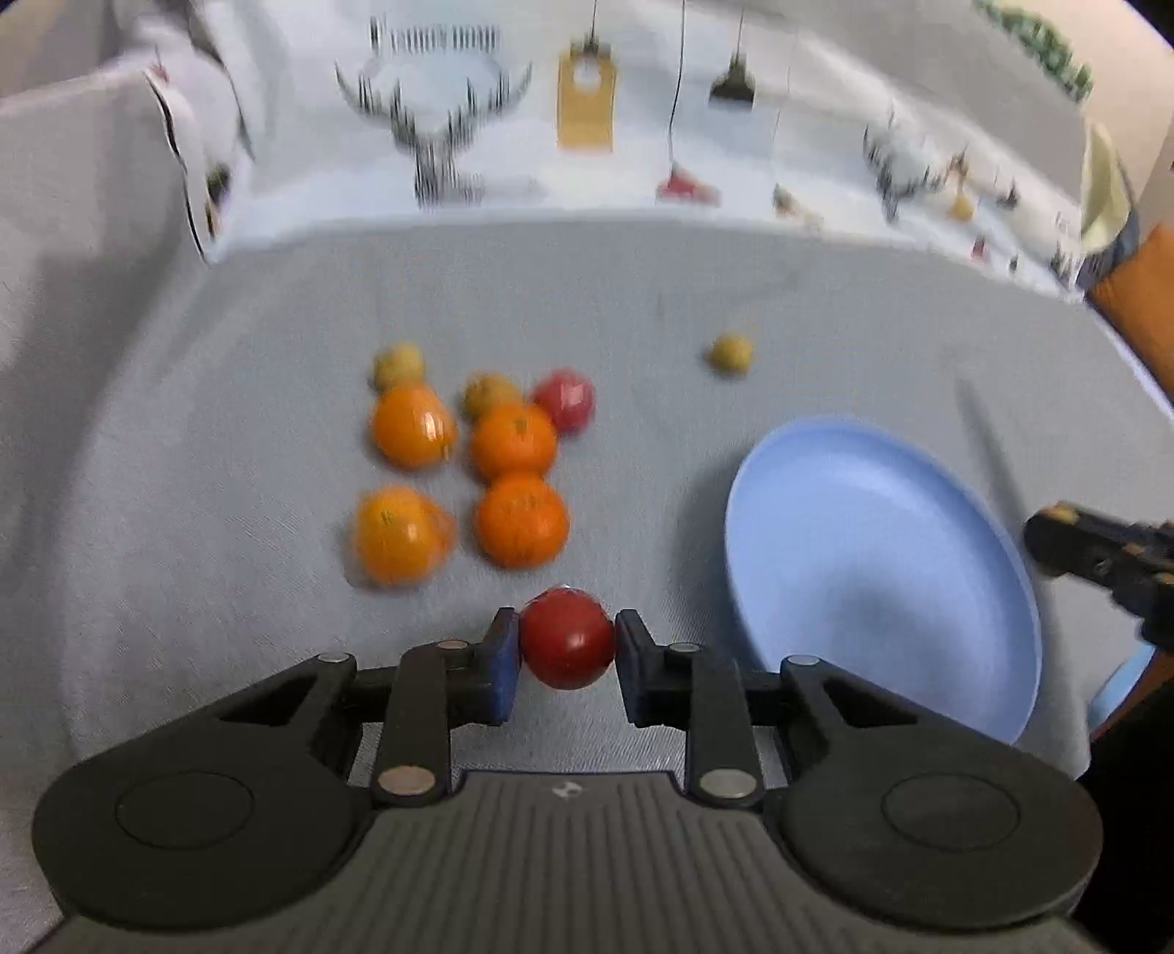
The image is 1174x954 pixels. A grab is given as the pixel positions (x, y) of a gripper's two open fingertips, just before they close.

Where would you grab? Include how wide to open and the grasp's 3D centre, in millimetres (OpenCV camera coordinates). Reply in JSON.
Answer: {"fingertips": [[362, 468], [465, 418]], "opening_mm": 55, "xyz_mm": [-72, -22, 240]}

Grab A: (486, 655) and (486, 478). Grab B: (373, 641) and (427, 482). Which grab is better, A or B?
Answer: B

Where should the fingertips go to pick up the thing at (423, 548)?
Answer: [[397, 633], [413, 488]]

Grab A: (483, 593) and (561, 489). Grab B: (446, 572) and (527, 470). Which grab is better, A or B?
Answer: A

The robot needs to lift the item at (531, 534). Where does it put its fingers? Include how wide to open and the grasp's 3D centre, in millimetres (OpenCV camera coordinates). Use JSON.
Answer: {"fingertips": [[471, 491], [580, 575]], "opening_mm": 59, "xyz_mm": [-21, 17, 225]}

